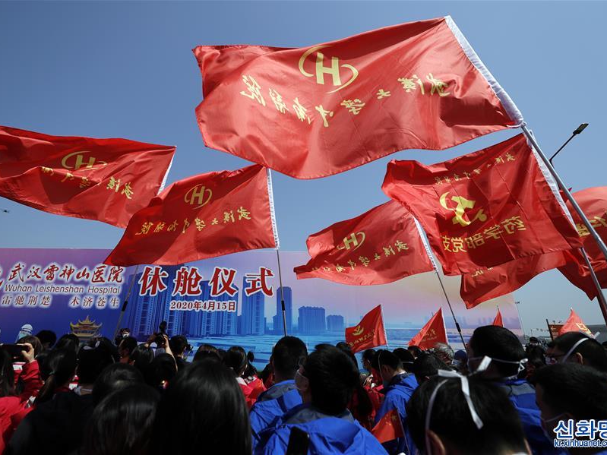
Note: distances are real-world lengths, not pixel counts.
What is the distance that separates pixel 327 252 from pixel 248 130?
345 cm

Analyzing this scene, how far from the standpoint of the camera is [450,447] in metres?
1.11

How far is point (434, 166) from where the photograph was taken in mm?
4574

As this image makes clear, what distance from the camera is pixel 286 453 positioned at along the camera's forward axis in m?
1.60

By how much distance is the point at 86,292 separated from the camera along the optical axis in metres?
12.2

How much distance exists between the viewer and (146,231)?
5036mm

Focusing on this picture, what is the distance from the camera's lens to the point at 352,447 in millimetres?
1617

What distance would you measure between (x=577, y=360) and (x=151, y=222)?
5.02 metres

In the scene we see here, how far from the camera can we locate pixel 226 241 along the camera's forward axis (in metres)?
4.84

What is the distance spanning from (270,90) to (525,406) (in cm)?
329

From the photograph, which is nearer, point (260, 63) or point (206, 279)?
point (260, 63)

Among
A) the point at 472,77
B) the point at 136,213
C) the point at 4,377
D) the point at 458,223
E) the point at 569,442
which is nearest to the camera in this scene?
the point at 569,442

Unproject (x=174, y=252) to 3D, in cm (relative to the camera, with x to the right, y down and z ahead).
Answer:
(-185, 36, 490)

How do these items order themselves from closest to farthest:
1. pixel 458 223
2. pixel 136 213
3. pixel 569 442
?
1. pixel 569 442
2. pixel 458 223
3. pixel 136 213

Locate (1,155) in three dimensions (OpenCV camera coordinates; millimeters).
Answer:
(-4378, -1044, 4868)

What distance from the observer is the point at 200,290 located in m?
12.6

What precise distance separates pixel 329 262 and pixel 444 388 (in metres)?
4.96

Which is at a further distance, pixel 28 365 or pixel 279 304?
pixel 279 304

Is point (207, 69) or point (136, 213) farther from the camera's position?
point (136, 213)

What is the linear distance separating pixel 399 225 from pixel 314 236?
1497 mm

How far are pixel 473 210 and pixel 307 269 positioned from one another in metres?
2.83

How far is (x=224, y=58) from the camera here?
3.64 metres

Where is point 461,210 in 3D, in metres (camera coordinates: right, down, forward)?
(1.84, -0.20, 4.18)
